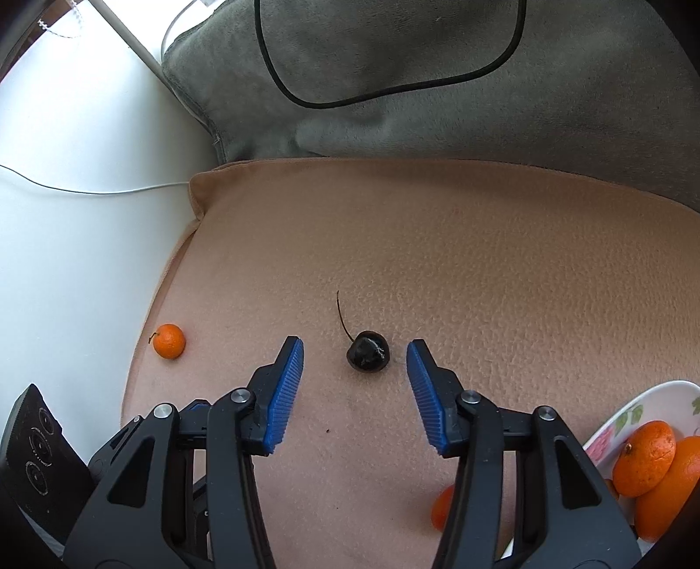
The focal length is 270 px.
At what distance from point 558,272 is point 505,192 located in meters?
0.068

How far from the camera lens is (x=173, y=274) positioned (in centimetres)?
29.1

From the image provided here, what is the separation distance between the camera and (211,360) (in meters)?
0.210

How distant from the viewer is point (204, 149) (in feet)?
0.958

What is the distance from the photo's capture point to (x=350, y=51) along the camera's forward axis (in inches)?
4.95

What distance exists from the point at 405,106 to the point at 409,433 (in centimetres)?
20.6

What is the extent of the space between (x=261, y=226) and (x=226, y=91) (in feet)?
0.491

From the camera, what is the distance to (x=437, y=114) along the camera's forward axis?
0.478 ft

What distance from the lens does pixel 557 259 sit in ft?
0.443

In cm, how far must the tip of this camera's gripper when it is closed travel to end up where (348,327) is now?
4.7

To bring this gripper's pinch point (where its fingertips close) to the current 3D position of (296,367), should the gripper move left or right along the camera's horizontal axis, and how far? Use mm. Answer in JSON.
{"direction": "left", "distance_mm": 24}

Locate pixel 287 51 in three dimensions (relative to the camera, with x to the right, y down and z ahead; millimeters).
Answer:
(-45, -156, 135)

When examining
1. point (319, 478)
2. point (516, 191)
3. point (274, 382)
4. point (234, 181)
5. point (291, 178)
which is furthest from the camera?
point (234, 181)

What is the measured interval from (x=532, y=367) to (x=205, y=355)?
0.837ft

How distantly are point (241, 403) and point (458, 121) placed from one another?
18.3 centimetres

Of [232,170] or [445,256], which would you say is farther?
[232,170]

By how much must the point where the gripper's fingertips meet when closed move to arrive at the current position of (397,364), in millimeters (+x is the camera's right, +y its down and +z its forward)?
(26, 16, 24)

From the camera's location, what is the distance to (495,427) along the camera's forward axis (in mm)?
61

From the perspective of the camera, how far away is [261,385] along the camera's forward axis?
8.4 cm

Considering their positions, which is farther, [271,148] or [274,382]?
[271,148]

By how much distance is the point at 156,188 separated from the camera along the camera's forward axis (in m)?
0.251

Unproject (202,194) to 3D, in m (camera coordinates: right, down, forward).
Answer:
(-0.190, -0.105, 0.295)

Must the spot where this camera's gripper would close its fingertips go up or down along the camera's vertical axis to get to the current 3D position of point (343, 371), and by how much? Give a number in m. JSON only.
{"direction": "down", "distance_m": 0.024}

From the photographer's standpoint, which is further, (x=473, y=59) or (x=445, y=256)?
(x=445, y=256)

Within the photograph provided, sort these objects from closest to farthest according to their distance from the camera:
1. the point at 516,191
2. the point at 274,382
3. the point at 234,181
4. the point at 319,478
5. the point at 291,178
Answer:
the point at 274,382 → the point at 319,478 → the point at 516,191 → the point at 291,178 → the point at 234,181

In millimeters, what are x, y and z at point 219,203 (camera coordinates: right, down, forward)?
(-165, -91, 298)

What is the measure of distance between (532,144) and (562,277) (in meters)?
0.085
